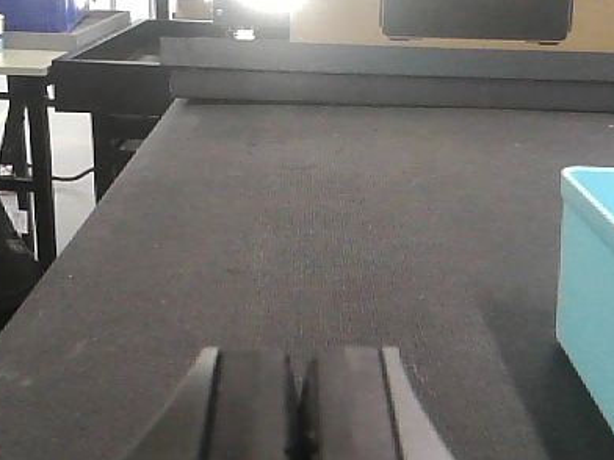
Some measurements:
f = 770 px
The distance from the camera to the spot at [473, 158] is 805 millimeters.
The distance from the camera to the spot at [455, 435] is 384 millimeters.
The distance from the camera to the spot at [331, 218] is 642 millimeters.
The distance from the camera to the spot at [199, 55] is 989 millimeters.
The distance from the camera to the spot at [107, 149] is 1521 millimeters.
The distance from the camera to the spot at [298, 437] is 92 millimeters.
